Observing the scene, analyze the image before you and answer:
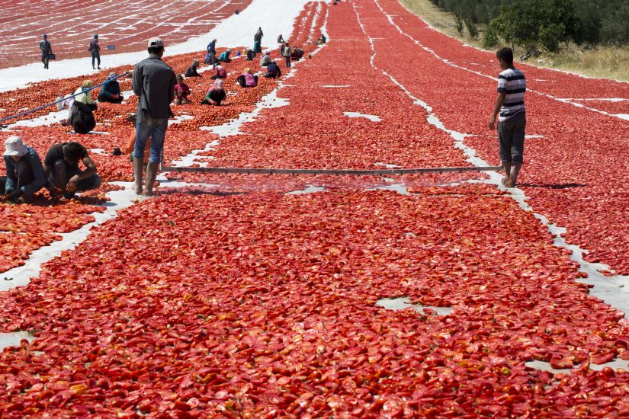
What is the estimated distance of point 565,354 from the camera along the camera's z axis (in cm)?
616

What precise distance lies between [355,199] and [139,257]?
188 inches

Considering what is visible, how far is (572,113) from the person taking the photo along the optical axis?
86.3 feet

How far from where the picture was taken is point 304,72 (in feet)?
146

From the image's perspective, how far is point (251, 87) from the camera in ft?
114

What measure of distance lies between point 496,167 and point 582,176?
6.38 feet

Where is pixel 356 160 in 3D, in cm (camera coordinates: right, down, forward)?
(101, -118, 1672)

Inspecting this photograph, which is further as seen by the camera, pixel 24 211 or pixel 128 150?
pixel 128 150

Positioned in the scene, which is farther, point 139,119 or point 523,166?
point 523,166

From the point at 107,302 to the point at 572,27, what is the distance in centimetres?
5752

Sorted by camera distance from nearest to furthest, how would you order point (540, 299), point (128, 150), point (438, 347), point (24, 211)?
point (438, 347), point (540, 299), point (24, 211), point (128, 150)

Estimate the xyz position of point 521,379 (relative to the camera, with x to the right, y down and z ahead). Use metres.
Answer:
(1.68, 1.37, 5.62)

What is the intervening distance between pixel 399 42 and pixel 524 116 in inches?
2380

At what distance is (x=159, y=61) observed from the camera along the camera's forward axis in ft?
39.5

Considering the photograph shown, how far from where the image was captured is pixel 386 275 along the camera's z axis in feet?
27.6

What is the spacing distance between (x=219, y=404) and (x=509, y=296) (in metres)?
3.75

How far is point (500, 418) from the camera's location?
5.05 meters

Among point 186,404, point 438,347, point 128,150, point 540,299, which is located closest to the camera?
point 186,404

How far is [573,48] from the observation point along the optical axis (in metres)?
59.9

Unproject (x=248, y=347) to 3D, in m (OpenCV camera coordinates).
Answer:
(-0.60, 1.25, 6.30)

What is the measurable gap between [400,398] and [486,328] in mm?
1739

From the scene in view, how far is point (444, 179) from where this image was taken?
48.3ft
